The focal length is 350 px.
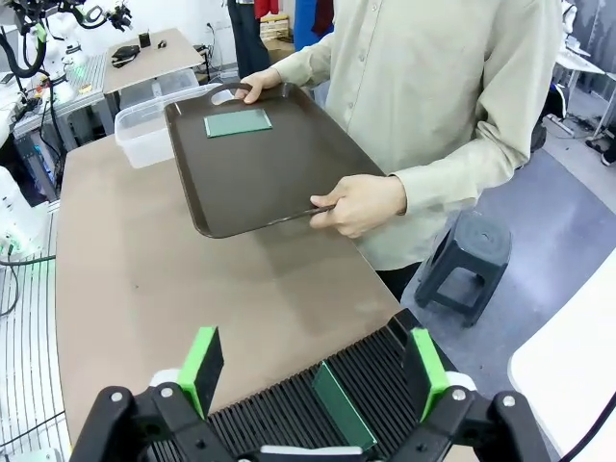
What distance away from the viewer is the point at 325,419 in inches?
16.94

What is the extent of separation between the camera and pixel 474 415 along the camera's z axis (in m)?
0.086

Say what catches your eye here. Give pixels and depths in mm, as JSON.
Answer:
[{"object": "dark stool", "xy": [467, 254], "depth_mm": 1283}]

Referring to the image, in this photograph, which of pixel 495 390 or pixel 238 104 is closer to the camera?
pixel 238 104

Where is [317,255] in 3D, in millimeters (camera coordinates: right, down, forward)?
(17, 26, 640)

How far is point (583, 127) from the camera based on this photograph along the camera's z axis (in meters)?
2.982

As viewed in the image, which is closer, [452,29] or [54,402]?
[452,29]

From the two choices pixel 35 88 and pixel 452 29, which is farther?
pixel 35 88

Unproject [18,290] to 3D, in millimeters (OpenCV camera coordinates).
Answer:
(-801, 135, 702)

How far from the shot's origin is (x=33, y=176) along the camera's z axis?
209.7cm

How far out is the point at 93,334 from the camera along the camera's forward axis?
0.511 meters

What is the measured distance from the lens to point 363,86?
54.3 centimetres

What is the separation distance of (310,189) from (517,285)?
1.611m

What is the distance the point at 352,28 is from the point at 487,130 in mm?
283

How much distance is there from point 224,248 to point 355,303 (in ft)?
0.874

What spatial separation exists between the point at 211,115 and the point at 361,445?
605mm

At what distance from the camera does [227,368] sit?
0.491 metres

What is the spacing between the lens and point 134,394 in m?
0.450
